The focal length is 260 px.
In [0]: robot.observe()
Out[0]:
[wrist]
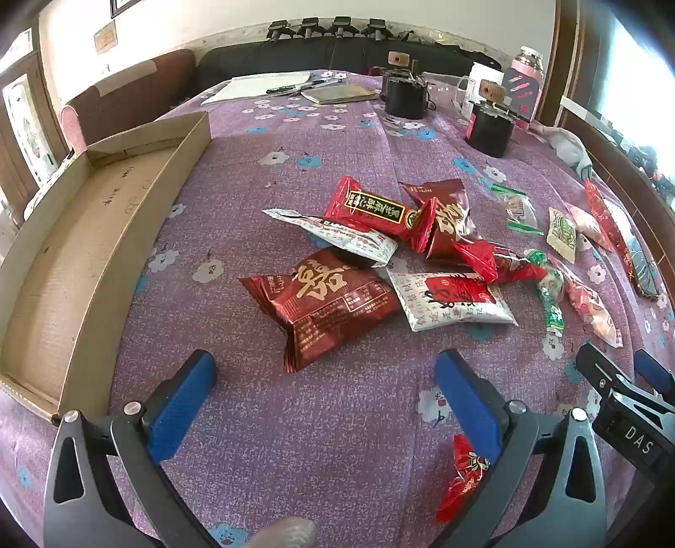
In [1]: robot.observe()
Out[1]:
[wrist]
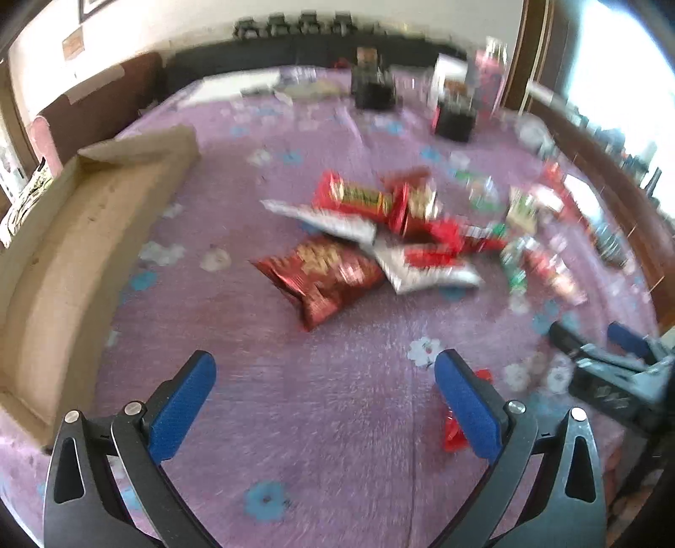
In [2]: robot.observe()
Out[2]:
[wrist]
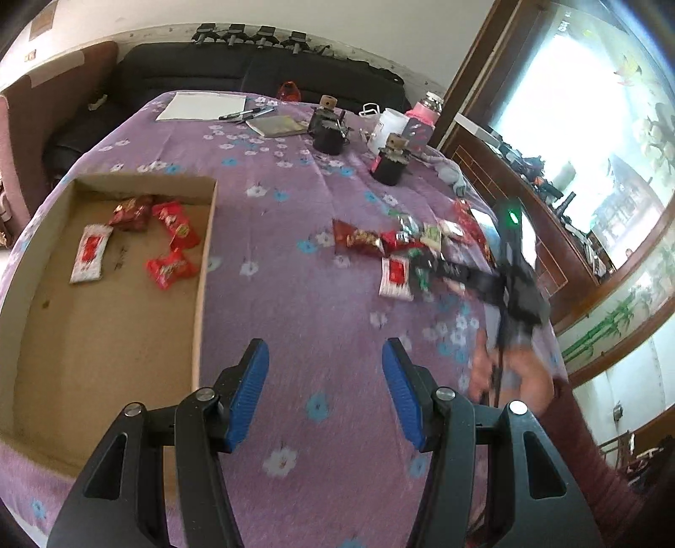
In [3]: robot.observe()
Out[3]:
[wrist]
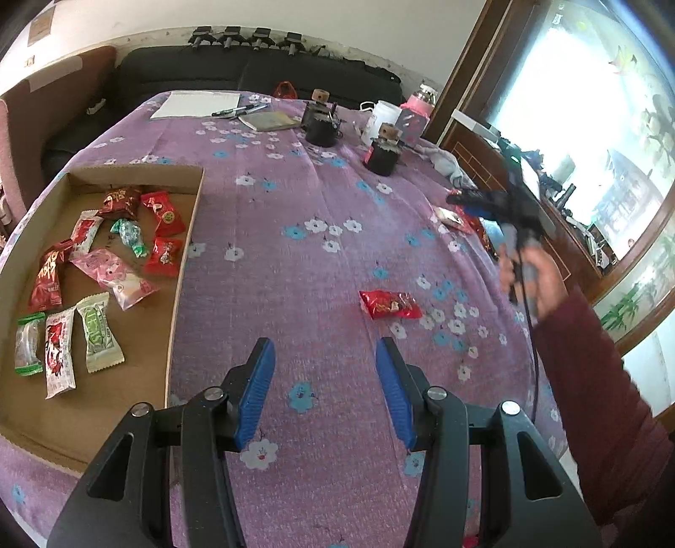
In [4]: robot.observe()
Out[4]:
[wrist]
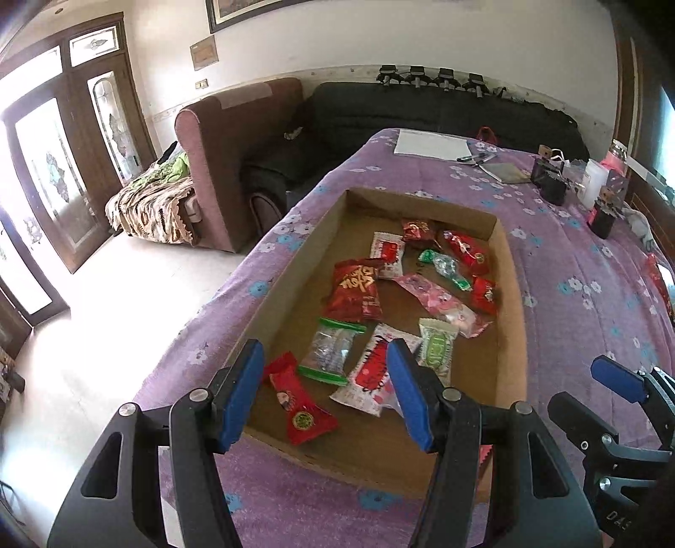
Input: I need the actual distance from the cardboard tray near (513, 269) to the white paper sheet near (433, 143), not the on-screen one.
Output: approx 48.4 cm
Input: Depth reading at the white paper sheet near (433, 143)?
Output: About 55.1 cm.
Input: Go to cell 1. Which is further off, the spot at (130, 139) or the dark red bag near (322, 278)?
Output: The more distant is the spot at (130, 139).
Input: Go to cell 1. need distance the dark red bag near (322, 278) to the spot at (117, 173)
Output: My estimate is 28.8 cm.
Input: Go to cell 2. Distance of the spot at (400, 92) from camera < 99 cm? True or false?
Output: False
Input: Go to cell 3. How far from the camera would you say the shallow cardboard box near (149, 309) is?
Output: Roughly 17.4 cm from the viewpoint.
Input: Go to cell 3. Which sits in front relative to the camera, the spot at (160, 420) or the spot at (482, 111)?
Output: That would be the spot at (160, 420).
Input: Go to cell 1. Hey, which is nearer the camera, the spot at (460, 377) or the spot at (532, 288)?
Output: Pretty sure it's the spot at (460, 377).
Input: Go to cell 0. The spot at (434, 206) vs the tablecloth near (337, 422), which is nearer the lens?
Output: It looks like the tablecloth near (337, 422) is nearer.
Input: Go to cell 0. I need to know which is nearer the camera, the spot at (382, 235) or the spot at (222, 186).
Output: That's the spot at (382, 235).
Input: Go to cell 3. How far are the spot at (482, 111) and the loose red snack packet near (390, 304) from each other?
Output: Roughly 163.4 cm in a straight line.
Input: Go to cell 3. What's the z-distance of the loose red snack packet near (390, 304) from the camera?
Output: Somewhere near 24.2 cm.
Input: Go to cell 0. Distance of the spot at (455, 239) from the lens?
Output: I'd estimate 13.8 cm.
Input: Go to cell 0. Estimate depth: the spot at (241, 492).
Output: Roughly 7.5 cm from the viewpoint.
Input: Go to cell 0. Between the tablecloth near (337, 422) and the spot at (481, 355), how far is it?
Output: The distance is about 7.9 cm.
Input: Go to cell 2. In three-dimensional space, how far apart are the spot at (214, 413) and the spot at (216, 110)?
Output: ~59.1 cm
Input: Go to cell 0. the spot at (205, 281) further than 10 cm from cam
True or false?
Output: True
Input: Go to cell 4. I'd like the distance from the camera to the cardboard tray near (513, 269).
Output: About 20.5 cm from the camera.
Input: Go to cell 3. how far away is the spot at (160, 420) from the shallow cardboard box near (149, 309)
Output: Somewhere around 14.2 cm.
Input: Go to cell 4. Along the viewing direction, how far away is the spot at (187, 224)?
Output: Approximately 140.2 cm.
